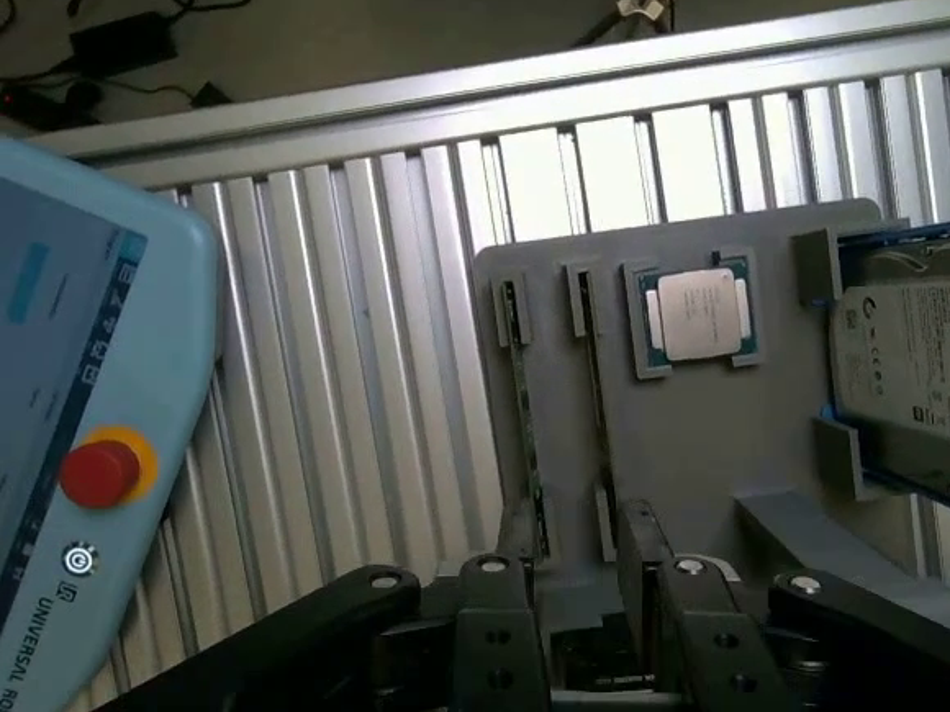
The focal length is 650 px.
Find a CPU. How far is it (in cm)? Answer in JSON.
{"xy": [696, 313], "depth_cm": 31.3}
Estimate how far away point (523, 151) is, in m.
0.33
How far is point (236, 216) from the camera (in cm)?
33.5
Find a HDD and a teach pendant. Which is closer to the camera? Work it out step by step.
HDD: at (942, 359), depth: about 23.7 cm
Teach pendant: at (82, 424), depth: about 30.2 cm
Depths: 23.7 < 30.2
Closer to the camera: HDD
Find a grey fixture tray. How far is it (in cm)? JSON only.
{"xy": [705, 473], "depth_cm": 33.0}
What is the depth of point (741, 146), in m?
0.33
